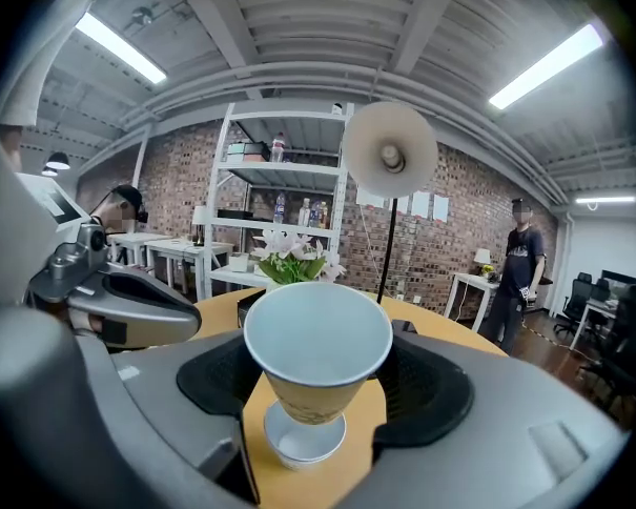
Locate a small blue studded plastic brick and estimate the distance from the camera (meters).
No small blue studded plastic brick in this image
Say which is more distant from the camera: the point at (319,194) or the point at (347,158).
The point at (319,194)
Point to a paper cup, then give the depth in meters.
(316,340), 0.10 meters
